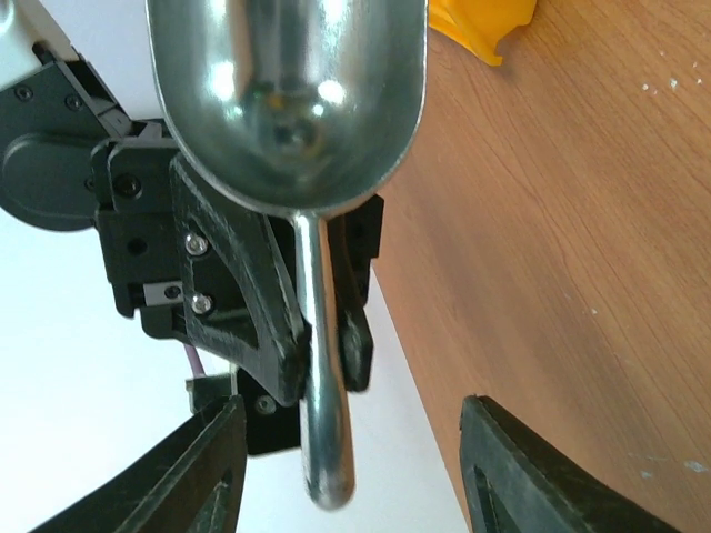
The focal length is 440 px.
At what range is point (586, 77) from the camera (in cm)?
26.9

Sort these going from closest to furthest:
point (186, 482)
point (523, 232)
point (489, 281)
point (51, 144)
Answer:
point (186, 482) → point (51, 144) → point (523, 232) → point (489, 281)

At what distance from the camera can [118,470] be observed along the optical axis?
531mm

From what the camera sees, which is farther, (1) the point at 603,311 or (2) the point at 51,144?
(1) the point at 603,311

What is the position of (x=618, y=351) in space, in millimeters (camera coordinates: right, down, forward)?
(174, 54, 280)

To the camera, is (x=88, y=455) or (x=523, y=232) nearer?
(x=523, y=232)

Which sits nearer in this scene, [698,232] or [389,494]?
[698,232]

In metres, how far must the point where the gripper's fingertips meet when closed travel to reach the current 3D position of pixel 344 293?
0.03

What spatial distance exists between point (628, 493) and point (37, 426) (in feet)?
2.09

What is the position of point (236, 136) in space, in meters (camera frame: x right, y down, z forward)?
(-0.026, -0.030, 0.097)

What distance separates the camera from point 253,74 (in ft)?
0.32

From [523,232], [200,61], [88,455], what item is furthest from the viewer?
[88,455]

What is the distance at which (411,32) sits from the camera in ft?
0.32

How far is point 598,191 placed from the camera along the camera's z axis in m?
0.28

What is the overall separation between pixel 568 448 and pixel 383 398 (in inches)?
12.57

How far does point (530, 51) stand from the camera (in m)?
0.31

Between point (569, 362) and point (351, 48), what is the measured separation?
0.30 meters

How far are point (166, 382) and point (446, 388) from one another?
0.38m

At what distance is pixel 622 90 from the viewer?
0.25 meters

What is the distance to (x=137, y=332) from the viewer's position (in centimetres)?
62.5

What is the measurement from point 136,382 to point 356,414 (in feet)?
1.00

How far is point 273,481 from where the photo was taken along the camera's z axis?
552 mm

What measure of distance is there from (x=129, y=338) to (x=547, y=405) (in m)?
0.55

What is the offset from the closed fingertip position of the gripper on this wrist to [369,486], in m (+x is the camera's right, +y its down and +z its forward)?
(0.023, 0.252, 0.471)

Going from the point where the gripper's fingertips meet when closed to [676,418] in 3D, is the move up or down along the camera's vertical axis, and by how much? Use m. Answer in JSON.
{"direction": "down", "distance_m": 0.052}

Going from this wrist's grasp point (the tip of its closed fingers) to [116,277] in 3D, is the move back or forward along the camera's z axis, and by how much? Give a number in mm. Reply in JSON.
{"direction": "forward", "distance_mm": 55}

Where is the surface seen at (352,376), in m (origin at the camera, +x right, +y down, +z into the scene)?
(0.000, 0.025, 0.100)
